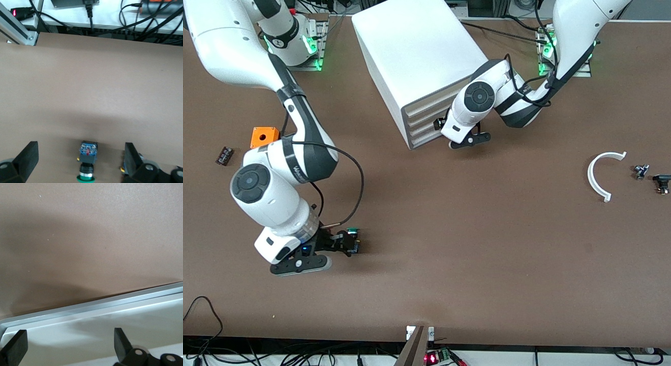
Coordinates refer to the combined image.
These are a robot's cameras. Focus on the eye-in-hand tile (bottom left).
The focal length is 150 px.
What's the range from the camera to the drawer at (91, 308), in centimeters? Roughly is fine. 20 cm
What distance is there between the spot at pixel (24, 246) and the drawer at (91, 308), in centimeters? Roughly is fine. 12 cm
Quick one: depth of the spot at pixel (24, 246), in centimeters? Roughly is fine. 17 cm
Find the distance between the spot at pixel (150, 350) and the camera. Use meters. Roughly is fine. 0.14 m
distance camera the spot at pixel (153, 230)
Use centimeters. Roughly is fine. 17 cm
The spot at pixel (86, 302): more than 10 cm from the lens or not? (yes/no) Yes
